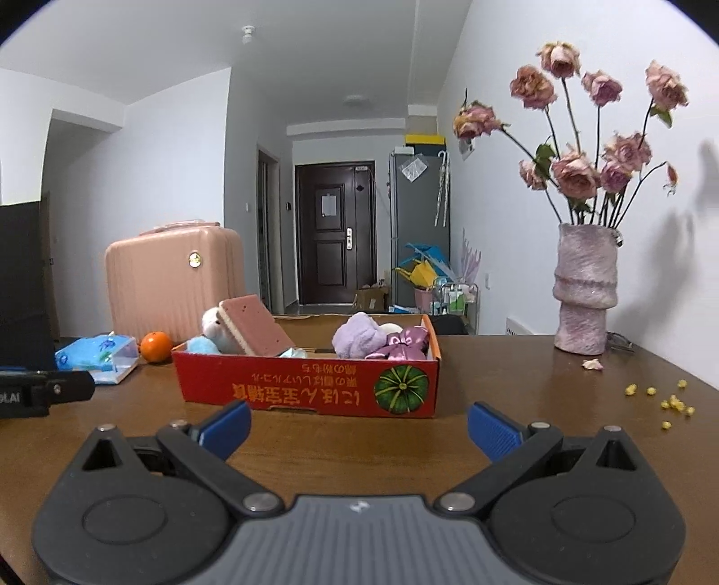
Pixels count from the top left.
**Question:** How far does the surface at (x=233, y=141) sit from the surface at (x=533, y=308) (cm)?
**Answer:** 285.9 cm

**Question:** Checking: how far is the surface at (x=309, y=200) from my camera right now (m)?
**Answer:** 4.690 m

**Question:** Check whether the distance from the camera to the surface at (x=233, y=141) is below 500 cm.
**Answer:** yep

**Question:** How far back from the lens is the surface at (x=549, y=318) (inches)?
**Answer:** 43.5 in

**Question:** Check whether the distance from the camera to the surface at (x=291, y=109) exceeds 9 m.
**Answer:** nope

